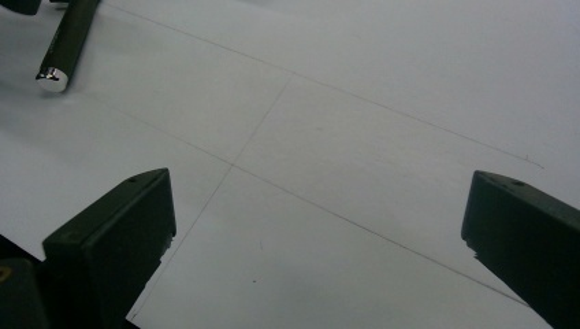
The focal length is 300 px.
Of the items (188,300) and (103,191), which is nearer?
(188,300)

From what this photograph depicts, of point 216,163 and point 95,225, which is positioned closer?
point 95,225

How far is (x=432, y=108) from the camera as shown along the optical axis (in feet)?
0.74

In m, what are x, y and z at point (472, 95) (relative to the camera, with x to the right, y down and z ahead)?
(0.142, -0.053, 0.229)

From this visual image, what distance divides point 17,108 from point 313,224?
0.25 m

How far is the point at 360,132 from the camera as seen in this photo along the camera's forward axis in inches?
8.55

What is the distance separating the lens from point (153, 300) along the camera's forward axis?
6.76 inches

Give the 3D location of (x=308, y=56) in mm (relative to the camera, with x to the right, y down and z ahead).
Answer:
(16, -90, 249)

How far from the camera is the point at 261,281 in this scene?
175mm

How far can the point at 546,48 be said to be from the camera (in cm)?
24.8

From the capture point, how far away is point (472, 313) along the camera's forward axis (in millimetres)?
166

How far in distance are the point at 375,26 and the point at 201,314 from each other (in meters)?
0.26

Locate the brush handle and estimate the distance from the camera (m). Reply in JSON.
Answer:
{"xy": [64, 44], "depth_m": 0.240}

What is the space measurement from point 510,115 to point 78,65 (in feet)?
1.15

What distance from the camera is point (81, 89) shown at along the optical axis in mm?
241

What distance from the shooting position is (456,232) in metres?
0.18

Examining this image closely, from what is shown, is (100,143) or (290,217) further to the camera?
(100,143)

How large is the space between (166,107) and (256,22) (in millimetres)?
114
